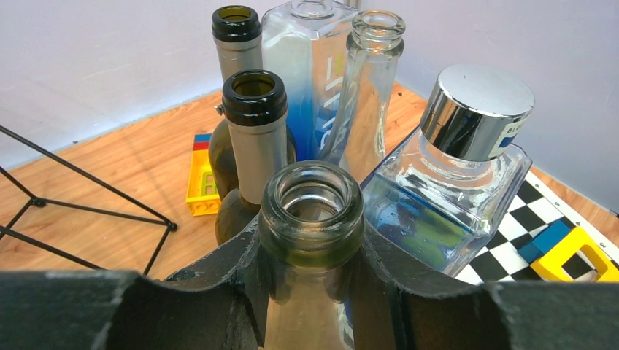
Of the spot at (250, 15) and the spot at (531, 292), the camera is farther from the spot at (250, 15).
Of the spot at (525, 72) and the spot at (32, 60), the camera is farther from the spot at (525, 72).
Of the spot at (455, 126) and the spot at (186, 54), the camera is farther from the spot at (186, 54).
Relative to the camera, the spot at (433, 25) sits at a depth of 62.2 centimetres.
The vector from the spot at (525, 72) to the spot at (250, 15) has a length of 53.8 centimetres.
